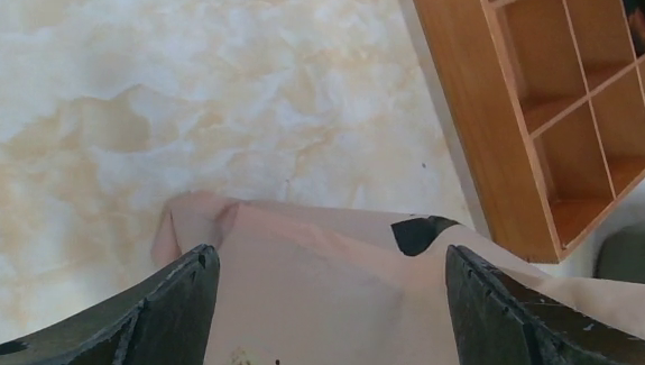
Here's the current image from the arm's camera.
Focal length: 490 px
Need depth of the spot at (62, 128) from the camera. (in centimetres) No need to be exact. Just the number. 21
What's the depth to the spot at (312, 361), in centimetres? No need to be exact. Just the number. 17
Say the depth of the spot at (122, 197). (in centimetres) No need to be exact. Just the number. 22
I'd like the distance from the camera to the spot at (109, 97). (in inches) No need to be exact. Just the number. 9
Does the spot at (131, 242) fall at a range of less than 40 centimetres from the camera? Yes
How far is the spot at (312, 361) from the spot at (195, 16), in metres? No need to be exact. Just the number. 0.17
